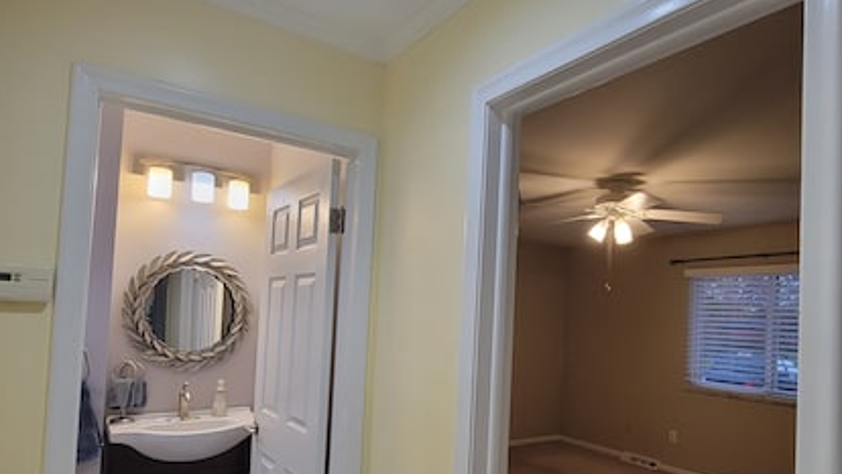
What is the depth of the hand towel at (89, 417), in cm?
224.0
